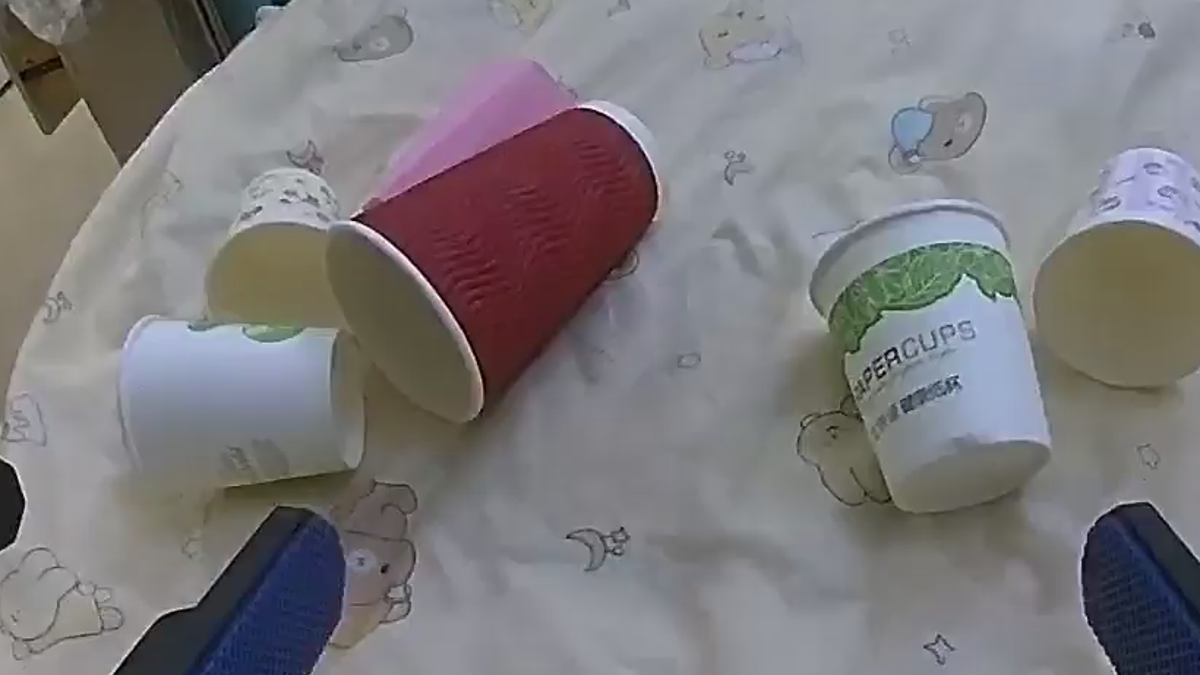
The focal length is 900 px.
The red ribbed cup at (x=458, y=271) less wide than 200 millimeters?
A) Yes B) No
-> A) Yes
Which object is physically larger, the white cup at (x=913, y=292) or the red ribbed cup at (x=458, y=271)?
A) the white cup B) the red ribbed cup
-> B) the red ribbed cup
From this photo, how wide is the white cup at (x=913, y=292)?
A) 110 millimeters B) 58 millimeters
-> B) 58 millimeters
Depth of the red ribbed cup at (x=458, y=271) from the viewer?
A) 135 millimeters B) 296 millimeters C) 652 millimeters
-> B) 296 millimeters
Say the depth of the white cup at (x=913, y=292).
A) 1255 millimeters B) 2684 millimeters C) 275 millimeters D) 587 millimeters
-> C) 275 millimeters
